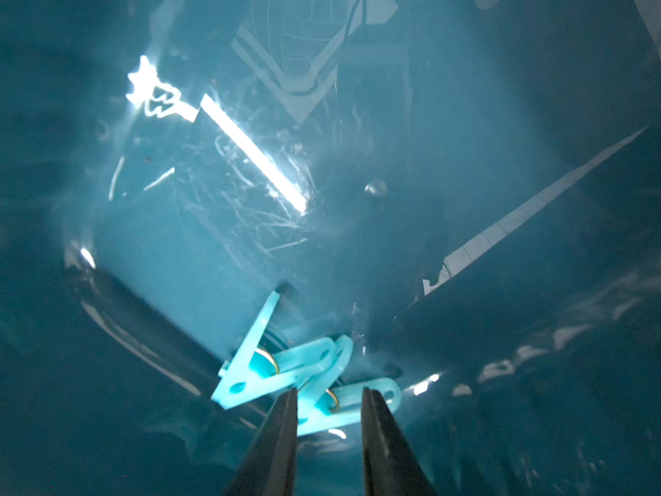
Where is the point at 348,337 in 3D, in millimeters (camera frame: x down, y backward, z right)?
(31, -104, 7)

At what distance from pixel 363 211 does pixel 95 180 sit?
87mm

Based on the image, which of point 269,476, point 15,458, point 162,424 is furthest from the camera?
point 162,424

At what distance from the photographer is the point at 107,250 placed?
0.334ft

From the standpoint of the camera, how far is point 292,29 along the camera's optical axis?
0.066m

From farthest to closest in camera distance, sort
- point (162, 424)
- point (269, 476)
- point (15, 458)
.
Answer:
point (162, 424)
point (15, 458)
point (269, 476)

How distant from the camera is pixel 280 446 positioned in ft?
0.228

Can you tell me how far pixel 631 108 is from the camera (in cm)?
6.3

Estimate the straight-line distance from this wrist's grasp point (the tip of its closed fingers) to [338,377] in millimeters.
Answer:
18

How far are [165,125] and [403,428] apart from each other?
0.131 m

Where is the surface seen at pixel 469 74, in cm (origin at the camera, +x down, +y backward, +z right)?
(-3.8, -6.4, 3.2)

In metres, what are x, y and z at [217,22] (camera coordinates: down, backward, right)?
(-0.051, -0.067, -0.027)

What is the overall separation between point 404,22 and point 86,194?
0.106 meters

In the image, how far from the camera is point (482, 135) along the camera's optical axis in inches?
2.74

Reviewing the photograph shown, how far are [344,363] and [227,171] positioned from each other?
75 millimetres

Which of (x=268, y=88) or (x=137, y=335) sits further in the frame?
(x=137, y=335)

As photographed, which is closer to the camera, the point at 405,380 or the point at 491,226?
the point at 491,226

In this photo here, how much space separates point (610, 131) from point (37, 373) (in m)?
0.175

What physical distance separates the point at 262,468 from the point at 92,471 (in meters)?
0.072

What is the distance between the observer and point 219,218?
0.090 metres

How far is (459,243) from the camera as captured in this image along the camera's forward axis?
83mm

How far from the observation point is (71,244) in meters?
0.099

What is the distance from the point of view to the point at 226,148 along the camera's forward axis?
0.080 metres

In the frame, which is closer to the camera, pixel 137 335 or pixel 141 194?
pixel 141 194

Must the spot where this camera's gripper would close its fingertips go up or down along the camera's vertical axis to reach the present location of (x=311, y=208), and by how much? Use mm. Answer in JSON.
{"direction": "up", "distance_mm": 62}

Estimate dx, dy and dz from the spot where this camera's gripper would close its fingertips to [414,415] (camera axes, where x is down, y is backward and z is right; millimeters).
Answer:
(12, -16, 33)

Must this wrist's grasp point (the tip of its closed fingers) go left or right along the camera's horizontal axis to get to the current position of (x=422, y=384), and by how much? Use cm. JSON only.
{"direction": "right", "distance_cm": 3.5}
